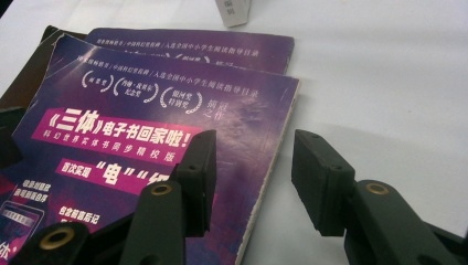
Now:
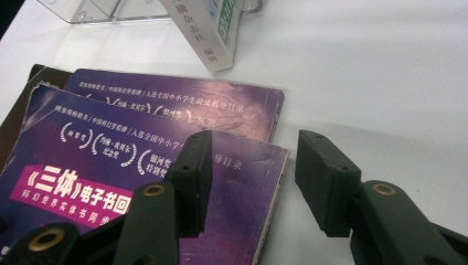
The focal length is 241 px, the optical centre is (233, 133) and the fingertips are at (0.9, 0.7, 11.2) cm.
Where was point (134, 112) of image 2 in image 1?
[155, 57]
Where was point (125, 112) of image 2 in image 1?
[146, 58]
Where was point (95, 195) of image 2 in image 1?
[118, 128]
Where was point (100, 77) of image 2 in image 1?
[118, 34]
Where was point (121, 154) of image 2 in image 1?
[144, 92]
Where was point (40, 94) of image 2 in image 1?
[64, 44]
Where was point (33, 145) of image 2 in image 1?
[55, 90]
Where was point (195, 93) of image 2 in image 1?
[213, 42]
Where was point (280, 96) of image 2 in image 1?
[291, 43]
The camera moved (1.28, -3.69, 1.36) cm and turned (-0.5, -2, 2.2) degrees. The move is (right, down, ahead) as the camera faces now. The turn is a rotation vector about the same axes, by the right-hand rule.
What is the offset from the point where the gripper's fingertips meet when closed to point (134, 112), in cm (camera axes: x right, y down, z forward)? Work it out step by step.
In image 1: (155, 57)
Lens distortion: small
With the camera's turn undone = (155, 57) rotated by (0.5, 2, -2.2) degrees = (161, 58)
Disparity in y = 58 - 112 = -54 px
Pixels from centre = 58 - 133 = -75 px
Depth = (focal length * move down - pixels from centre * move ahead) / disparity = (241 * (-3.69) - (-75) * 1.36) / (-54) = (-889.29 - (-102)) / (-54) = -787.29 / (-54) = 14.6 cm
Right of the camera = (x - centre x) * depth / focal length = (134 - 233) * 14.6 / 241 = -6.0 cm
Down from the camera = (y - centre y) * depth / focal length = (112 - 133) * 14.6 / 241 = -1.3 cm
Offset = (right, down, depth) - fingertips = (-6.0, -1.3, 14.6) - (0.9, 0.7, 11.2) = (-6.9, -2.0, 3.4) cm
Is that point where the fingertips would close? no
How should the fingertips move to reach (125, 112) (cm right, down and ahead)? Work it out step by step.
In image 1: (146, 58)
Lens distortion: small
With the camera's turn undone = (146, 58) rotated by (0.5, 2, -2.2) degrees = (152, 60)
Disparity in y = 60 - 112 = -52 px
Pixels from centre = 60 - 133 = -73 px
Depth = (focal length * move down - pixels from centre * move ahead) / disparity = (241 * (-3.69) - (-73) * 1.36) / (-52) = (-889.29 - (-99.28)) / (-52) = -790.01 / (-52) = 15.2 cm
Right of the camera = (x - centre x) * depth / focal length = (125 - 233) * 15.2 / 241 = -6.8 cm
Down from the camera = (y - centre y) * depth / focal length = (112 - 133) * 15.2 / 241 = -1.3 cm
Offset = (right, down, depth) - fingertips = (-6.8, -1.3, 15.2) - (0.9, 0.7, 11.2) = (-7.7, -2.0, 4.0) cm
Is that point where the fingertips would close? no
